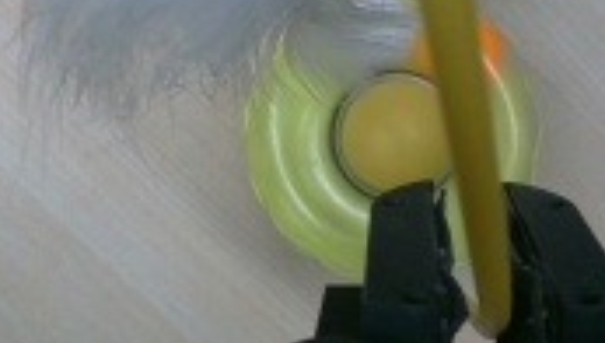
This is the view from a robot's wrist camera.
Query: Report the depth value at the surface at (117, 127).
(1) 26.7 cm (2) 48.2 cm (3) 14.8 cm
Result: 1
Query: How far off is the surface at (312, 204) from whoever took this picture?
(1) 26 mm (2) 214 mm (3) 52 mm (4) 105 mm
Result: 2
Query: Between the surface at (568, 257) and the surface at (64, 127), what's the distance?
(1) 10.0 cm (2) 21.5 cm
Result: 2
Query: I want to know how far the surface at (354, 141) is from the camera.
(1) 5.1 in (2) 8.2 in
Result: 2
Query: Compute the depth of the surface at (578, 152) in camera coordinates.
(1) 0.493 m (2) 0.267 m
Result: 2
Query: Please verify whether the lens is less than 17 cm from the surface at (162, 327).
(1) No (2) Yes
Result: 1
